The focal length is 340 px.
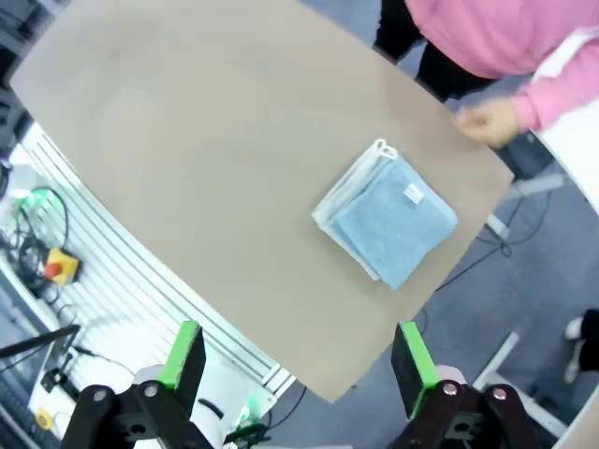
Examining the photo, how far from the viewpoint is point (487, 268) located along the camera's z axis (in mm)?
1477

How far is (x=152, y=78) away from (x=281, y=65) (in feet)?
0.916

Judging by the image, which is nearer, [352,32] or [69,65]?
[69,65]

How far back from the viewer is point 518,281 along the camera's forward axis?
1470 mm

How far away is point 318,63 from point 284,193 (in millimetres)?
273

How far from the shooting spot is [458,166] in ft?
2.012

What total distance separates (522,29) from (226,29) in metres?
0.589

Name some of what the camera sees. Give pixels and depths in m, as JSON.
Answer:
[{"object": "blue-grey towel", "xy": [393, 222], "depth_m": 0.577}, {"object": "off-white towel", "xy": [342, 198], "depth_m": 0.588}]

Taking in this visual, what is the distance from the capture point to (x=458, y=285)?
148.0 centimetres

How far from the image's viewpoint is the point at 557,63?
61.5cm

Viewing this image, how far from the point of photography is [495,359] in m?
1.435

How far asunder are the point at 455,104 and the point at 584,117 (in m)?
0.956

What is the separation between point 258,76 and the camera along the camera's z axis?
2.039ft

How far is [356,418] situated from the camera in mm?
1504

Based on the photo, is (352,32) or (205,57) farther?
(352,32)

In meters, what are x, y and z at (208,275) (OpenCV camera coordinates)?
(-0.174, 0.081, 0.617)

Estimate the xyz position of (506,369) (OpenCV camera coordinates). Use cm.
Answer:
(108.6, 72.4, 146.1)

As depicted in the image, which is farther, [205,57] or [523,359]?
[523,359]
